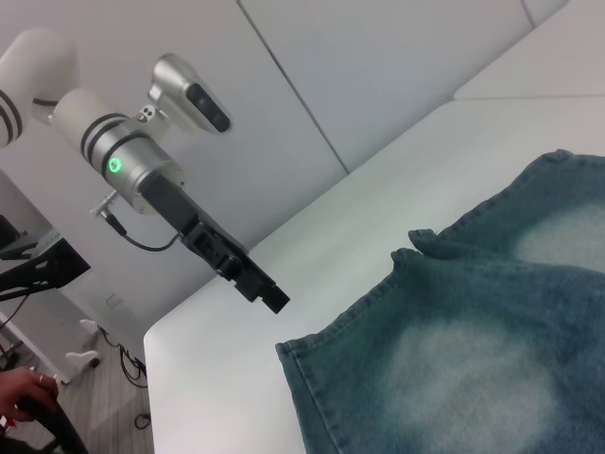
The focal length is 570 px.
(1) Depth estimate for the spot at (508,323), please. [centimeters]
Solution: about 40.2 cm
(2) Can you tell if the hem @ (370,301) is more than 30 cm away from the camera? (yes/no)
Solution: yes
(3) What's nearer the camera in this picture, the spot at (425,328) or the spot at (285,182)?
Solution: the spot at (425,328)
